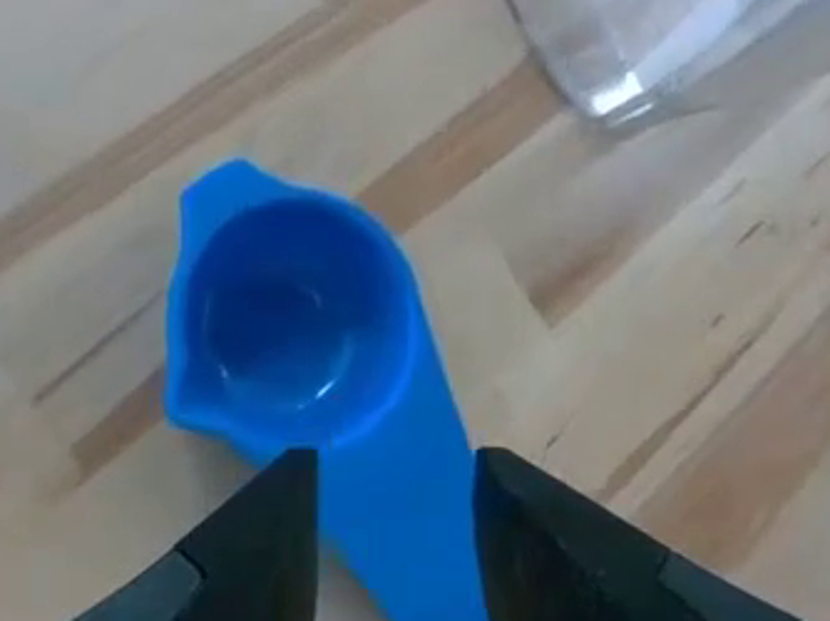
1. left or right for the blue cup
left
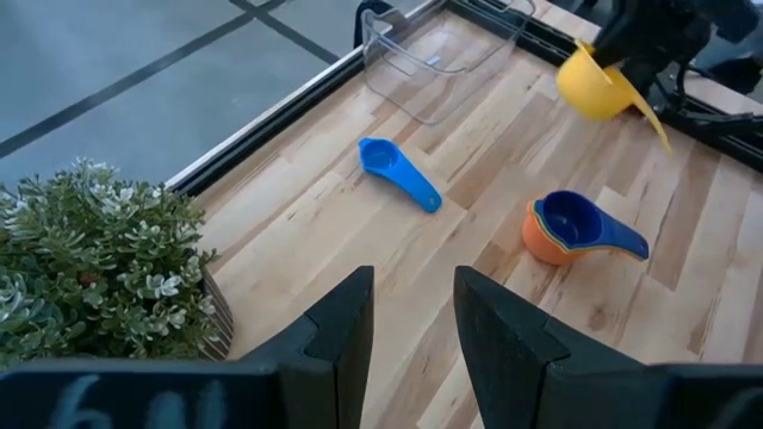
2. left or right for the potted plant
left
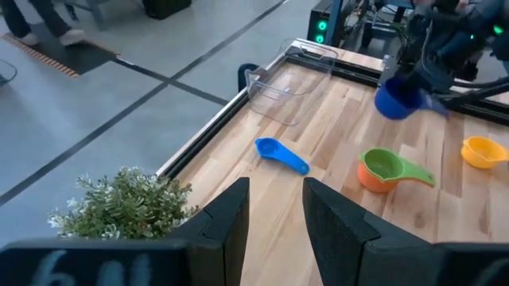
3. left or right for the potted plant
left
